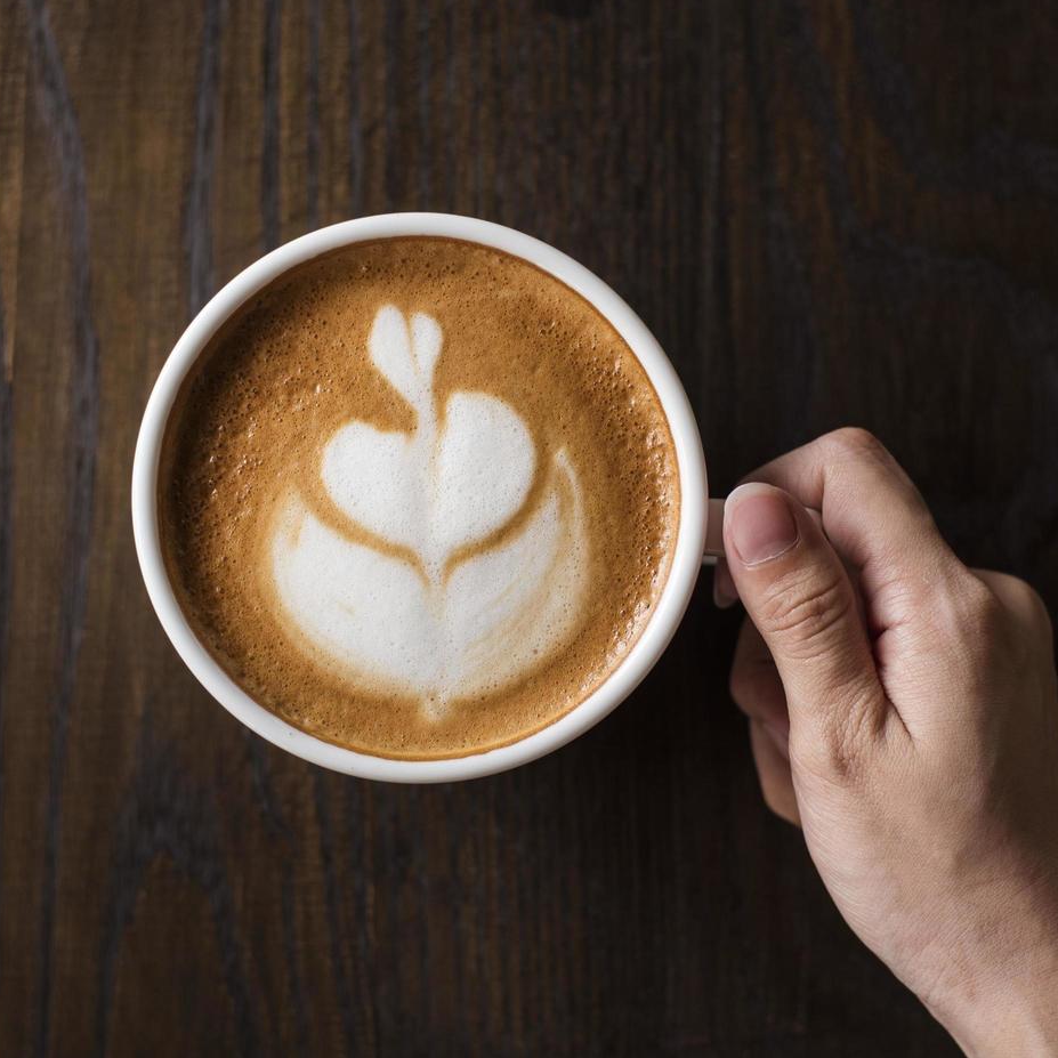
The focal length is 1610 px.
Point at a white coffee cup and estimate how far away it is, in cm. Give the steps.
Location: (681, 454)
Edge pixels: (143, 423), (696, 575)
Size in pixels = √((696 - 143)² + (575 - 423)²) = 574 px
True size ≈ 11.0 cm
Distance from the camera = focal length · true size / size in pixels = 1610 · 11.0 / 574 = 30.9 cm
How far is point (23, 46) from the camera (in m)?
0.361
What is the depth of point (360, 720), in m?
0.317
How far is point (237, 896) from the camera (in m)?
0.364
